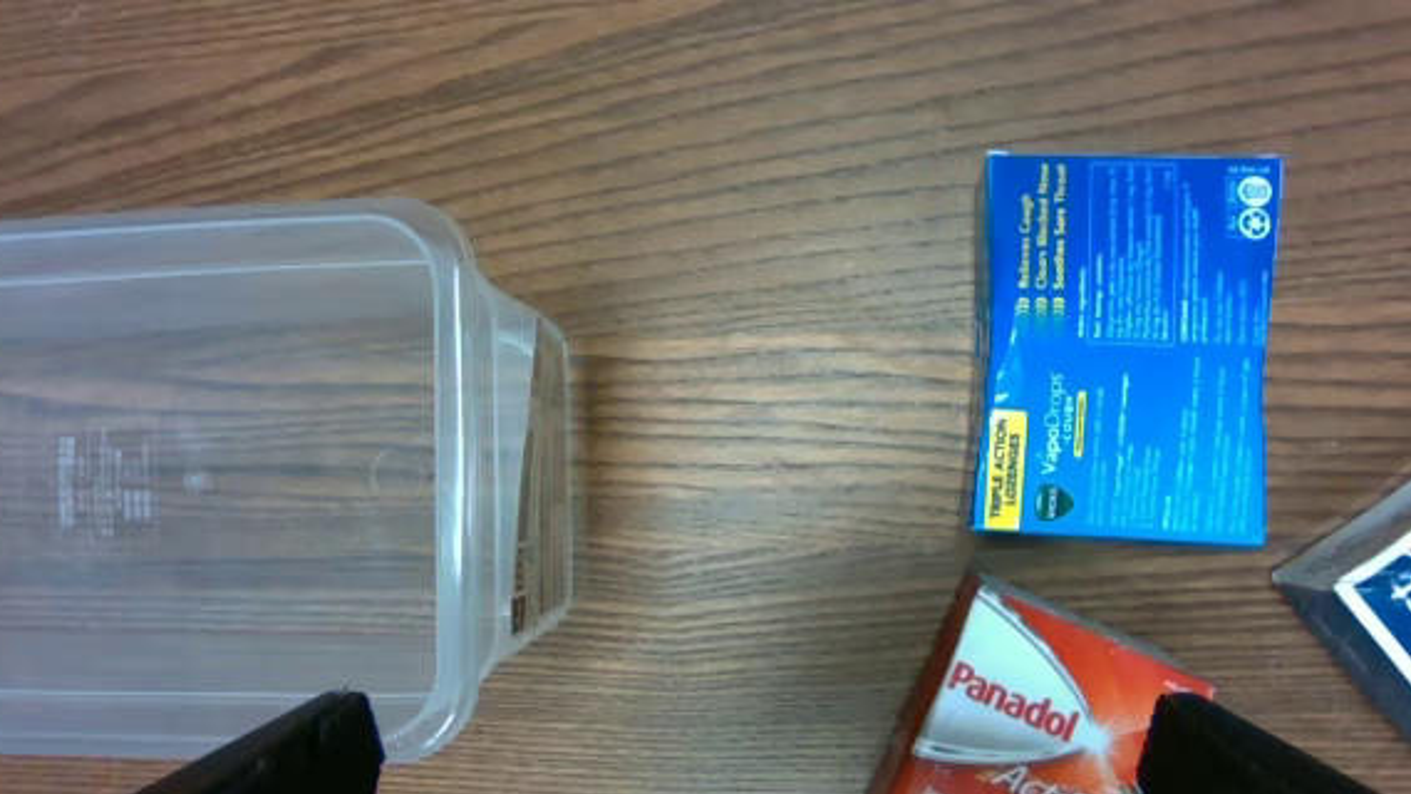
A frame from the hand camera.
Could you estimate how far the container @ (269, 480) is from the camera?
11.9 in
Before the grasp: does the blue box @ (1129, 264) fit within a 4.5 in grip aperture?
yep
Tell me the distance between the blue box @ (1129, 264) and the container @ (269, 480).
12.1 in
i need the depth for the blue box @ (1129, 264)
9.1 in
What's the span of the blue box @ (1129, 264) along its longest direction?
4.3 in
